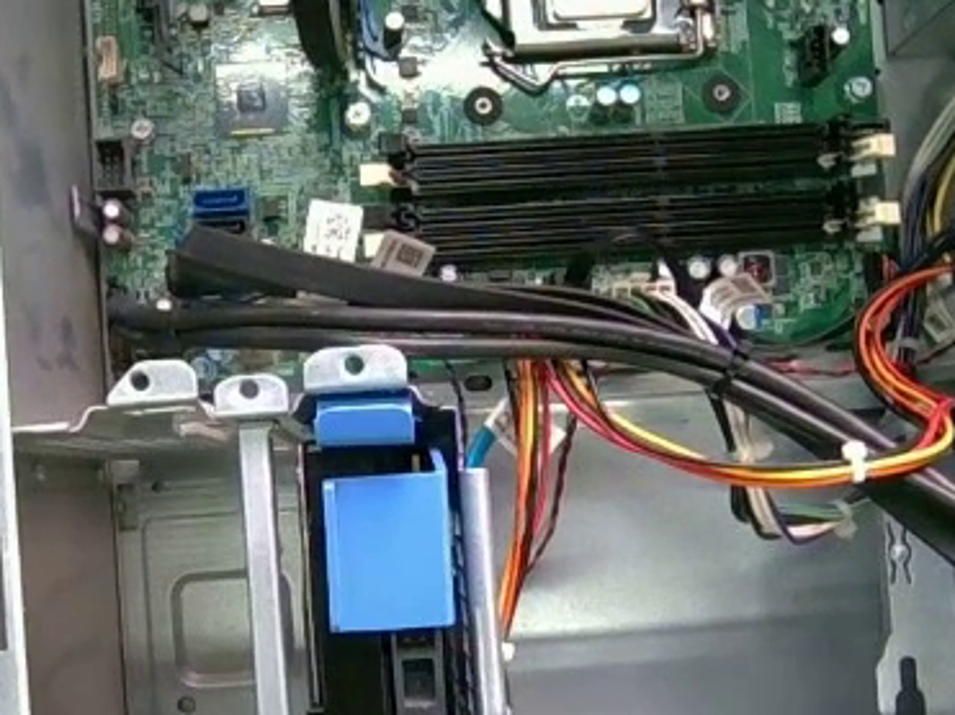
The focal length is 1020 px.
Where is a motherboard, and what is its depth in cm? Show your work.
Position in the image: (536, 55)
Edges: (93, 90), (876, 90)
Span in the image = 876 - 93 = 783 px
Real span ≈ 24.5 cm
Depth = focal length * real span / span in the image = 1020 * 24.5 / 783 = 31.9 cm
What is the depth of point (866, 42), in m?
0.321
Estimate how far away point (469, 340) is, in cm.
24.4
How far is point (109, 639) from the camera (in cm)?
30.7
